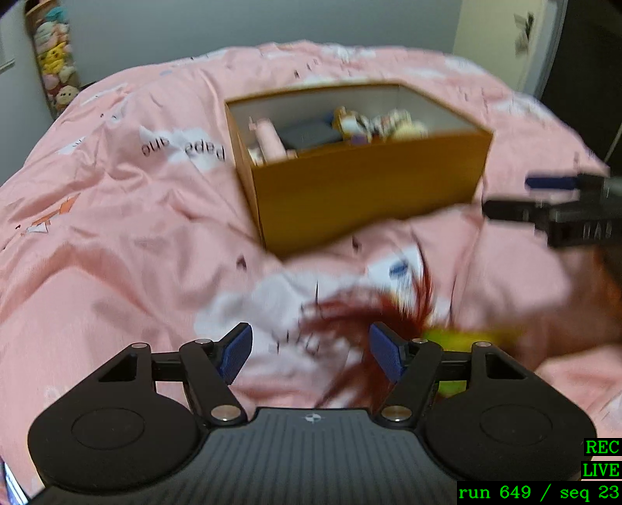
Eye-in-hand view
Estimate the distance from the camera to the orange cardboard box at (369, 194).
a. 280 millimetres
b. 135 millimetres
a
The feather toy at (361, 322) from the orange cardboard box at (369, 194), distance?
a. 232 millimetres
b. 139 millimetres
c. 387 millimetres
b
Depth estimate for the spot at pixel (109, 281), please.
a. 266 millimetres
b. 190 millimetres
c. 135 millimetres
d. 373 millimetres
b
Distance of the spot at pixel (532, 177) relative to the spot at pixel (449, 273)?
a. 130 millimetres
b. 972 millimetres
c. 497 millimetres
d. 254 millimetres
a
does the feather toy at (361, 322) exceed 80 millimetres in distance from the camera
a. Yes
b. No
a
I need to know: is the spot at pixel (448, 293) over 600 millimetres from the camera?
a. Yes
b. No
b
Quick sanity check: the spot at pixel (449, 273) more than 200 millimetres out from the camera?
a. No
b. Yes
b
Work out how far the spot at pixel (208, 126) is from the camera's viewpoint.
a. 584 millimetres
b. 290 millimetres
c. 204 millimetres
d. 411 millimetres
d
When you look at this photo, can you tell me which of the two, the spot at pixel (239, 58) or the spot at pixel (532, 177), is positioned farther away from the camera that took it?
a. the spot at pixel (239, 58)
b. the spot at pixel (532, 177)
a
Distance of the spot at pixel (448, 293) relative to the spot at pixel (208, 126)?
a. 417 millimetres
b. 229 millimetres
a
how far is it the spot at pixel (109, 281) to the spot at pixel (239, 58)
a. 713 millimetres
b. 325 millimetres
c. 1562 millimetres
a
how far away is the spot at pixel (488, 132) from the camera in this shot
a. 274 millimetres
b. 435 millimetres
a
